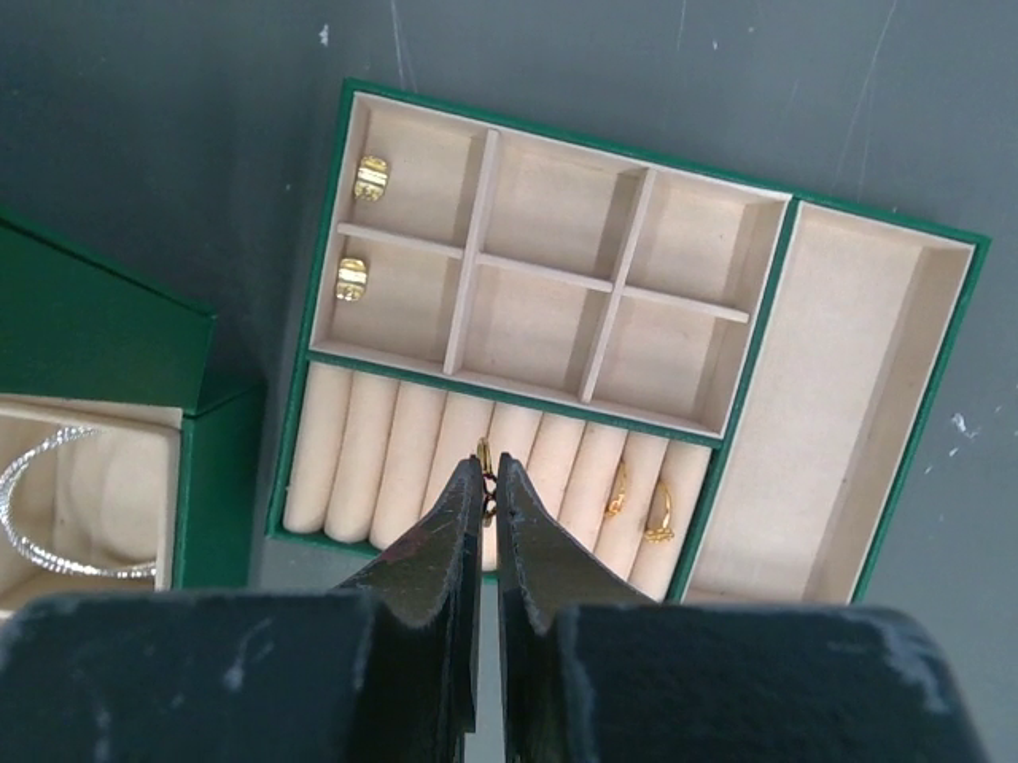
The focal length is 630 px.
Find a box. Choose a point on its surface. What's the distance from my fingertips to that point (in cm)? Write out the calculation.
Where the fingertips would meet: at (493, 471), depth ~ 14.9 cm
Box: at (705, 350), depth ~ 22.8 cm
Ahead = object depth - fingertip depth = 22.8 - 14.9 = 7.9 cm
Right of the fingertips ~ 7.6 cm
Down from the fingertips ~ -3.3 cm
Total distance = sqrt(ahead**2 + right**2 + down**2) = sqrt(7.9**2 + 7.6**2 + (-3.3)**2) = 11.4 cm
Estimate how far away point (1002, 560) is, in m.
0.248
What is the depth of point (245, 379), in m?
0.227
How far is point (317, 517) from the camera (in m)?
0.220
